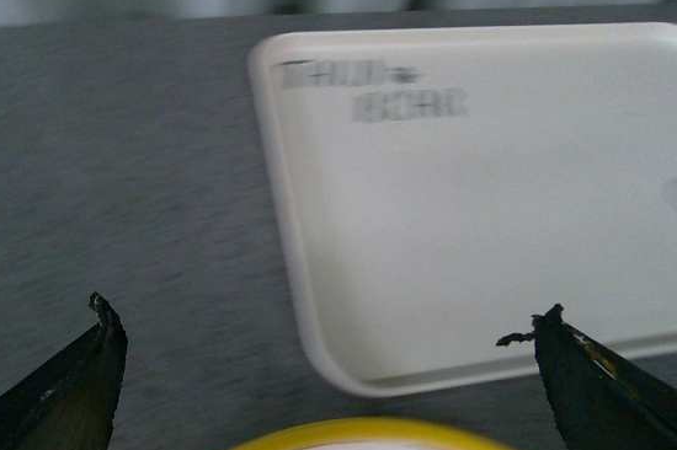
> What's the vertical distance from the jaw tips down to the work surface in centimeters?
Around 12.6 cm.
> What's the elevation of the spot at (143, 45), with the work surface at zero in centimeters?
Around 0.0 cm.
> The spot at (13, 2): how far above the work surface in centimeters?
Around 2.4 cm.
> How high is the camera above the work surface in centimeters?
Around 22.0 cm.
